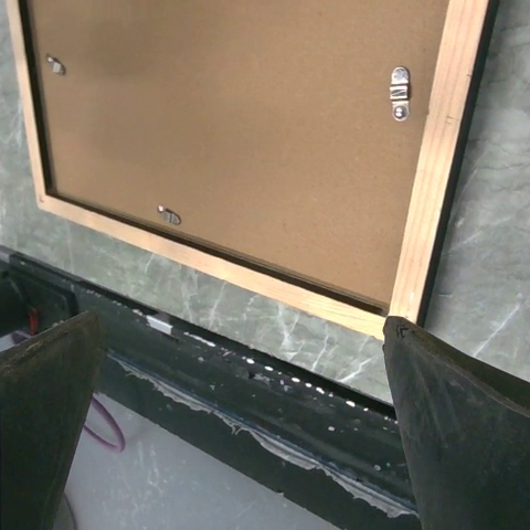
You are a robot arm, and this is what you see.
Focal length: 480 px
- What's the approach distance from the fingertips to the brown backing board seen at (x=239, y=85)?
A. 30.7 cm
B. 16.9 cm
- B.
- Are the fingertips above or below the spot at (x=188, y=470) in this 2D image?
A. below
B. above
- B.
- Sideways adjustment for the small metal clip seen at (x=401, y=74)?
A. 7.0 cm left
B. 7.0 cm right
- B.
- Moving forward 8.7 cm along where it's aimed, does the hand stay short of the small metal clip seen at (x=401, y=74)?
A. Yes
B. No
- A.
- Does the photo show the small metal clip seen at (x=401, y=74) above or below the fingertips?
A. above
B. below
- A.
